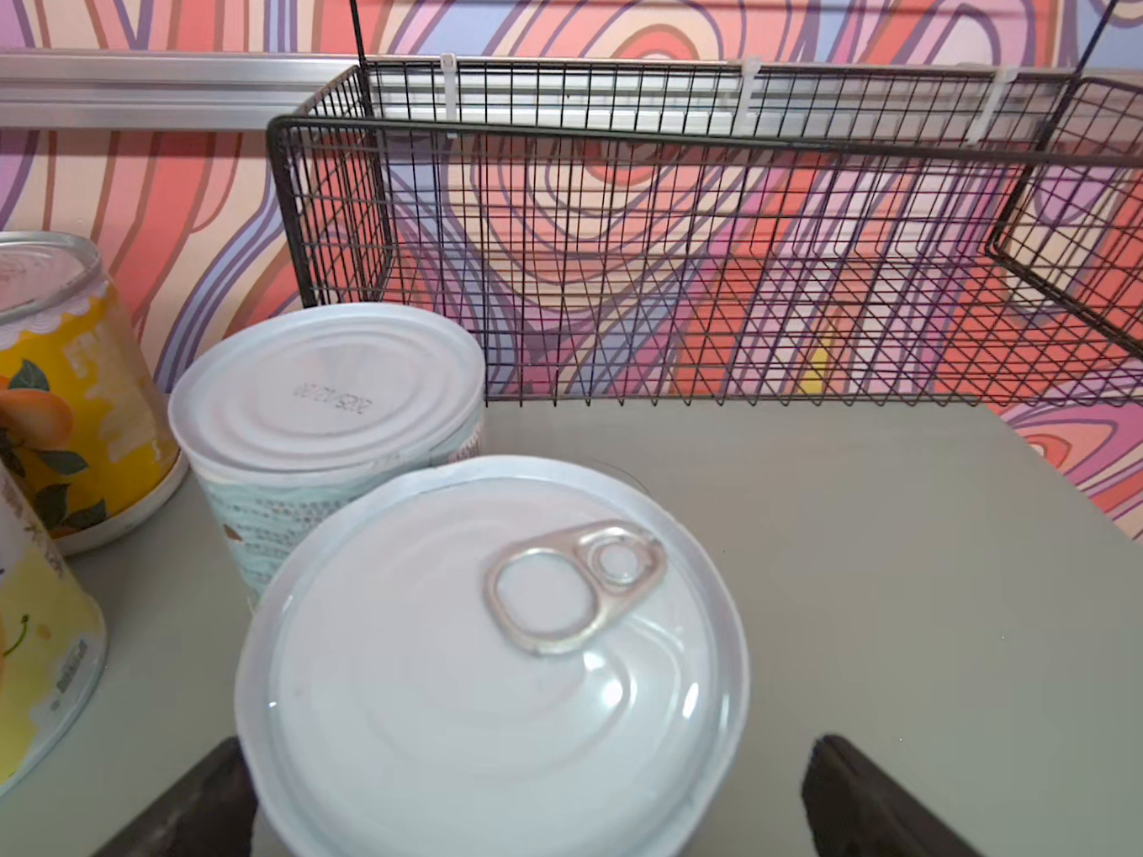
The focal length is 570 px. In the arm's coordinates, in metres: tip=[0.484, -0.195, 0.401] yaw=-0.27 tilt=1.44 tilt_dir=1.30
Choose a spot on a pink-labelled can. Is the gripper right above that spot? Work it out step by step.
Pink-labelled can: pixel (496, 672)
Spot straight below the gripper: (528, 776)
Error right in the image: about -0.006 m
Error up in the image: about 0.003 m
Image right, in the arm's axes = (cos(yaw), sin(yaw)) = (cos(-0.27), sin(-0.27)) = (0.964, -0.267)
Image up, in the arm's axes = (-sin(yaw), cos(yaw)) = (0.267, 0.964)
Move = error right * image right + error up * image up = -0.006 * (0.964, -0.267) + 0.003 * (0.267, 0.964) = (-0.005, 0.004) m
New position = tip + move = (0.484, -0.195) + (-0.005, 0.004) = (0.479, -0.191) m
Distance to move = sqrt((-0.005)^2 + 0.004^2) = 0.006 m
Lined up (within 0.02 m)? 0.006 < 0.02, so yes
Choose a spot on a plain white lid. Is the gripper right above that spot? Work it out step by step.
Plain white lid: pixel (339, 388)
Spot straight below the gripper: (528, 776)
Error right in the image: about -0.047 m
Error up in the image: about 0.073 m
Image right, in the arm's axes = (cos(yaw), sin(yaw)) = (cos(-0.27), sin(-0.27)) = (0.964, -0.267)
Image up, in the arm's axes = (-sin(yaw), cos(yaw)) = (0.267, 0.964)
Move = error right * image right + error up * image up = -0.047 * (0.964, -0.267) + 0.073 * (0.267, 0.964) = (-0.026, 0.083) m
New position = tip + move = (0.484, -0.195) + (-0.026, 0.083) = (0.458, -0.112) m
Distance to move = sqrt((-0.026)^2 + 0.083^2) = 0.087 m
Lined up (within 0.02 m)? 0.087 >= 0.02, so no
